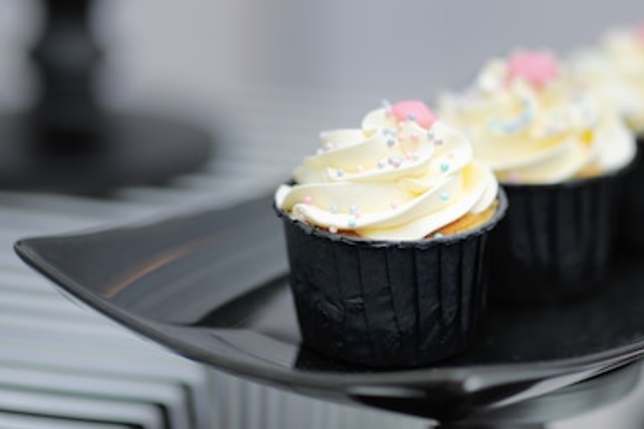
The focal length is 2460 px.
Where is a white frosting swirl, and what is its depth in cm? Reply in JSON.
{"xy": [390, 178], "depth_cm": 74.3}
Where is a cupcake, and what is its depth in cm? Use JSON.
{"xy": [391, 240], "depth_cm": 72.7}
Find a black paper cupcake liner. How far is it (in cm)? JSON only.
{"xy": [388, 293], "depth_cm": 72.7}
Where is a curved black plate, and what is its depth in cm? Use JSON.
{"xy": [512, 354], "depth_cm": 74.9}
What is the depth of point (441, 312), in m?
0.73
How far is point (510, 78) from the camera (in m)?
0.82
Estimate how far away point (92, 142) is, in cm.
109.9
